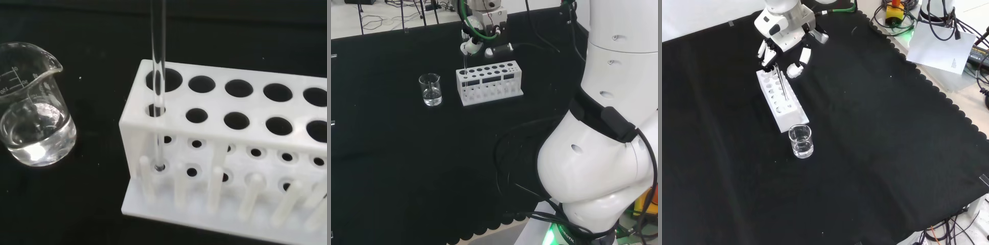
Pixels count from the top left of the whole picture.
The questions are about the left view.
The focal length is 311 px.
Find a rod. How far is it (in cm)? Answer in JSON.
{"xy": [157, 76], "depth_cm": 20.6}
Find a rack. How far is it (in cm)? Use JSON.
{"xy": [225, 133], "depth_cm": 21.1}
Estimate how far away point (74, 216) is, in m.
0.272
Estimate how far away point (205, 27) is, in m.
0.435
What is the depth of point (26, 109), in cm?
26.5
